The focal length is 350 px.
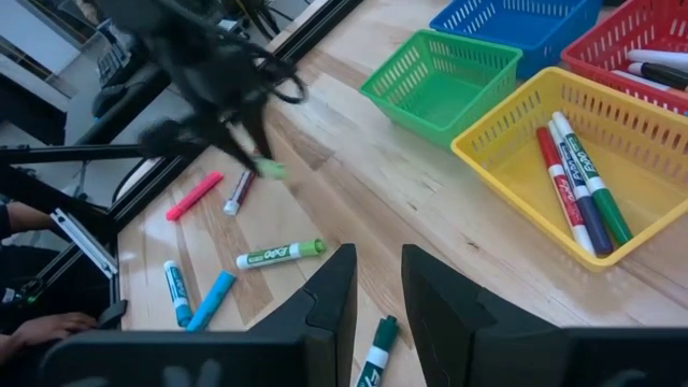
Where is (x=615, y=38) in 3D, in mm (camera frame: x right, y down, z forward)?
(241, -141, 308)

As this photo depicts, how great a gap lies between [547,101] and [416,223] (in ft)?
0.536

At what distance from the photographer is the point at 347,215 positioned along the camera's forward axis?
403mm

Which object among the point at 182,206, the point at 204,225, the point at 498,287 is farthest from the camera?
the point at 182,206

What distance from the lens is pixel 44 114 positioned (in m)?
3.736

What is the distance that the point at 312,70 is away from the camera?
0.637 metres

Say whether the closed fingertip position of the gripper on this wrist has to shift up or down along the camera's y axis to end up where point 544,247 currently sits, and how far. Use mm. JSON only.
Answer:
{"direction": "down", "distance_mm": 23}

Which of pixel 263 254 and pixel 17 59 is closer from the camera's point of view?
pixel 263 254

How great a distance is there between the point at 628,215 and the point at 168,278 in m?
0.521

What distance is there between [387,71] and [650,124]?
0.885ft

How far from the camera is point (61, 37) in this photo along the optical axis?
13.264 feet

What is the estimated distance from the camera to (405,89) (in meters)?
0.449

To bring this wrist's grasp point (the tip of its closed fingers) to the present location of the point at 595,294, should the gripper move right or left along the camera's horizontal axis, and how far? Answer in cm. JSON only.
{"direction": "right", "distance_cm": 16.7}

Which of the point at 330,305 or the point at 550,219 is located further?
the point at 550,219

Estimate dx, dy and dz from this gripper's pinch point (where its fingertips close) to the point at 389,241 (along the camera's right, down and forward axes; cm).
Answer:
(3.5, 2.8, 24.7)

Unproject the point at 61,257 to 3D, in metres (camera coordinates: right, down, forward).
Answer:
(-0.561, 0.121, 0.683)

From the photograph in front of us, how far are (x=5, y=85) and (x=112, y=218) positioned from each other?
14.051 ft

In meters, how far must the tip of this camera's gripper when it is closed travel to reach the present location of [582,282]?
0.223

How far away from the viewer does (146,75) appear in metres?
0.966

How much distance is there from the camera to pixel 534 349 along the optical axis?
0.043 m

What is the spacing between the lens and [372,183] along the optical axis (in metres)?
0.412

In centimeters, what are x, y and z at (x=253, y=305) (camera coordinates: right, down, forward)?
(-10.6, 12.7, 40.2)

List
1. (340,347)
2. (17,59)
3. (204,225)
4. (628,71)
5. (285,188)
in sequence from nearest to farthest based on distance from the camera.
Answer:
(340,347), (628,71), (285,188), (204,225), (17,59)

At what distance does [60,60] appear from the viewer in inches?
161.80

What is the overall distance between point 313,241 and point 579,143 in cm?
26.9

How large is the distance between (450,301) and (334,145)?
427 mm

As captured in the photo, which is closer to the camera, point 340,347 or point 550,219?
point 340,347
